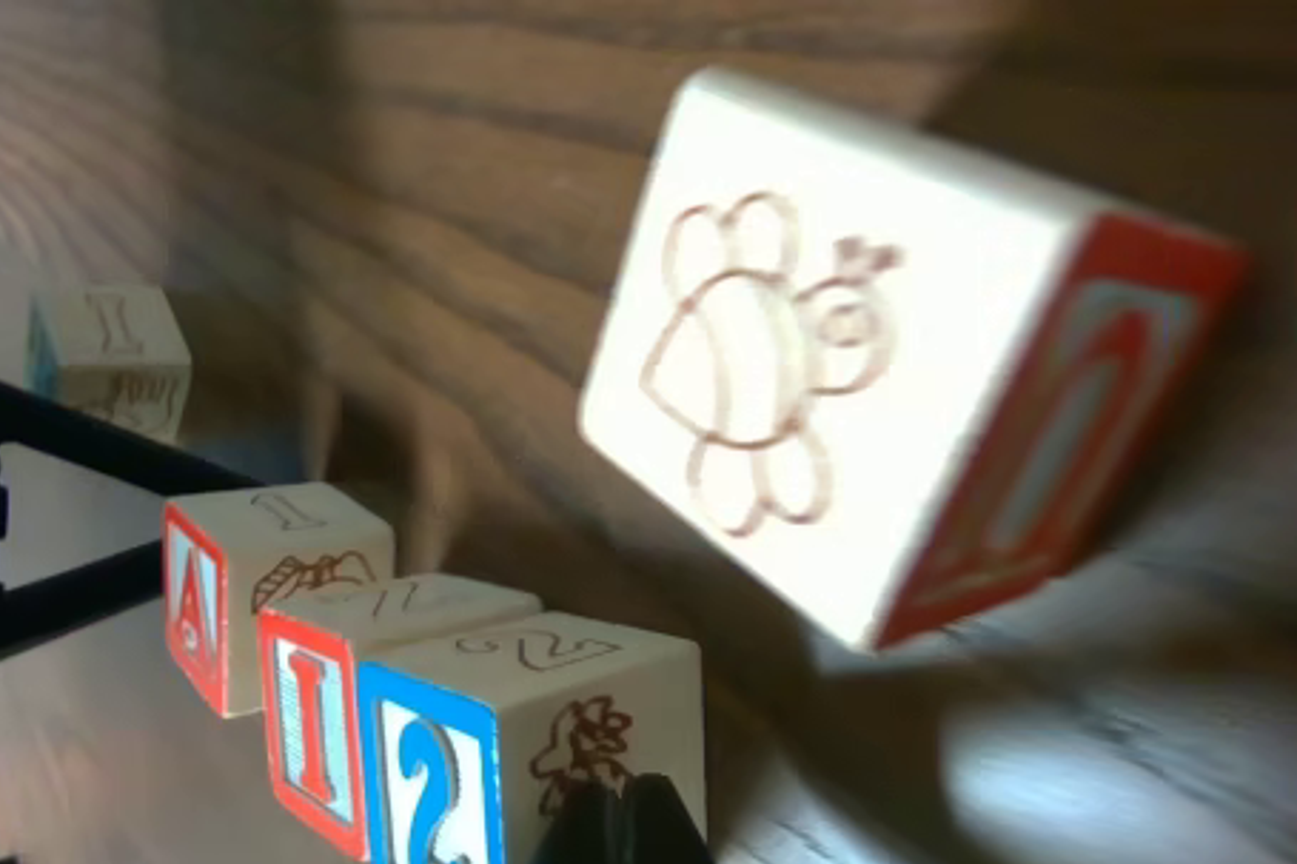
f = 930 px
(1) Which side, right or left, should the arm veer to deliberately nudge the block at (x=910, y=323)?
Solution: right
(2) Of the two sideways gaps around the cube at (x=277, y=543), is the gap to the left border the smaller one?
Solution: yes
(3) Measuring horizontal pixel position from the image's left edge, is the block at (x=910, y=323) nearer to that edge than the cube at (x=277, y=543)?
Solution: no
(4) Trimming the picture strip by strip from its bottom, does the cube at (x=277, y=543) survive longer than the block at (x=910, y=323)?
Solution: no
